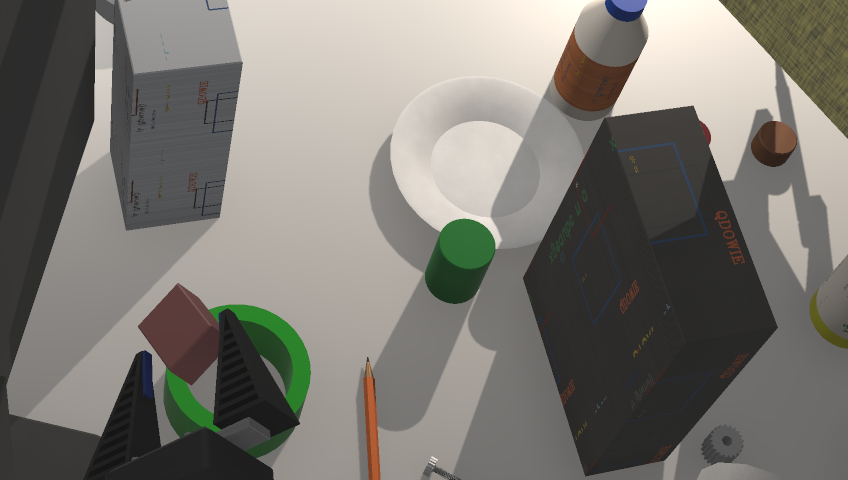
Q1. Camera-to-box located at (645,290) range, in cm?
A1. approx. 109 cm

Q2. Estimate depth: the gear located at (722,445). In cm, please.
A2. approx. 126 cm

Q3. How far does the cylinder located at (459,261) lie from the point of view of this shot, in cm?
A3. approx. 125 cm

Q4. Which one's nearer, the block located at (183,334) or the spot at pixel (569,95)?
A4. the block located at (183,334)

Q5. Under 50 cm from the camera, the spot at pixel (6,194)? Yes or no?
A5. no

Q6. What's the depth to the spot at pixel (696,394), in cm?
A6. approx. 114 cm

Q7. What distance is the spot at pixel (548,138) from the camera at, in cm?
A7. approx. 137 cm

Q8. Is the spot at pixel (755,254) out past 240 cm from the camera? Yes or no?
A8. no

